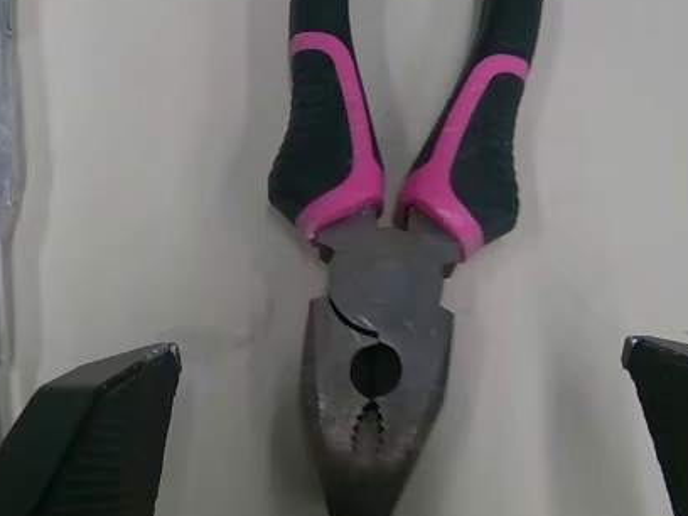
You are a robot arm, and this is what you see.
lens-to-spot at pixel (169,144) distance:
14.7cm
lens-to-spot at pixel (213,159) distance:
14.6cm
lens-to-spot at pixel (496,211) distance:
12.8cm
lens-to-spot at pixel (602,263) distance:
13.5cm
